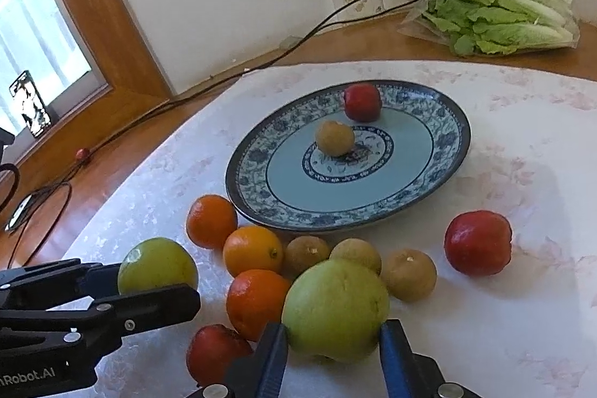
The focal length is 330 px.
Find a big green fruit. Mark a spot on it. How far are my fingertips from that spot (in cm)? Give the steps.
Where the fingertips would meet: at (338, 337), depth: about 12.9 cm
Big green fruit: at (336, 309), depth: about 11.6 cm
Ahead = object depth - fingertip depth = 11.6 - 12.9 = -1.3 cm
Right of the fingertips: about -0.1 cm
Down from the fingertips: about -1.4 cm
Total distance = sqrt(ahead^2 + right^2 + down^2) = sqrt((-1.3)^2 + (-0.1)^2 + (-1.4)^2) = 1.9 cm
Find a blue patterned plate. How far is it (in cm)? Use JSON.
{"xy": [282, 182], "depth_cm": 23.1}
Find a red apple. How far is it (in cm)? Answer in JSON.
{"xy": [363, 104], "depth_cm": 23.5}
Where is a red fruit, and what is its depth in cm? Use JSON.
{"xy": [480, 235], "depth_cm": 13.6}
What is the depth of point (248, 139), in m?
0.259
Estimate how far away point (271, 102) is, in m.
0.339
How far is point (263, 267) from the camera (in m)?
0.161
